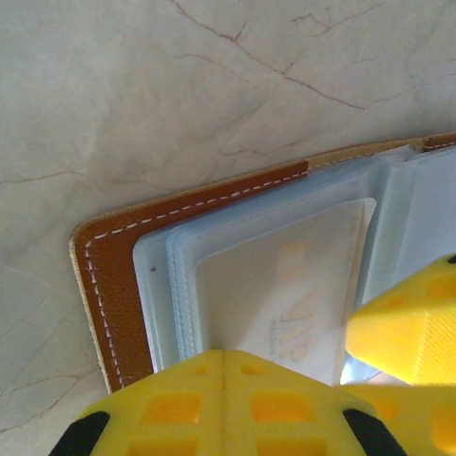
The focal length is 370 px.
Am I to the right of the card holder near <103, 244>, meaning I should slide left?
=> Yes.
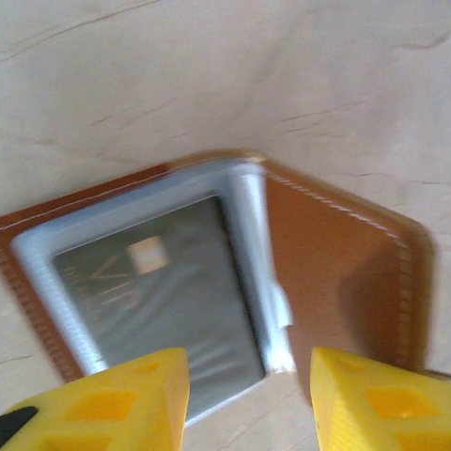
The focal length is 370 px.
Am I to the right of the brown cover near <352, 260>, meaning I should slide left?
=> No.
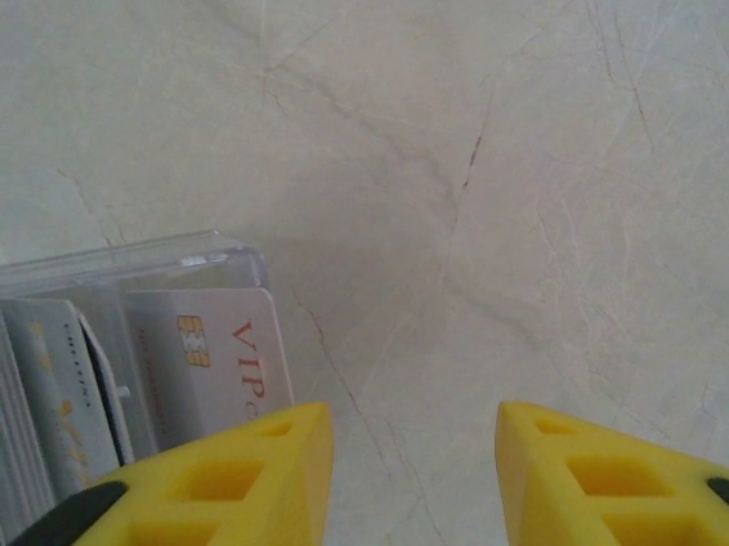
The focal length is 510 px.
Am I to the right of the white credit card near <56, 366>, meaning I should slide left?
=> Yes.
